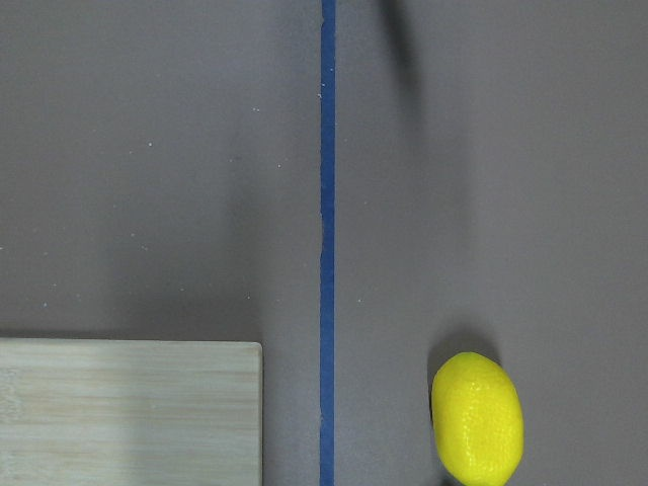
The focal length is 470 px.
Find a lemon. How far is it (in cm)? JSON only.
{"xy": [478, 422], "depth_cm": 28.6}
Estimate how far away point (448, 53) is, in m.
0.329
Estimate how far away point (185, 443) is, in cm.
31.8
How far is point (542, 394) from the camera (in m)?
0.330
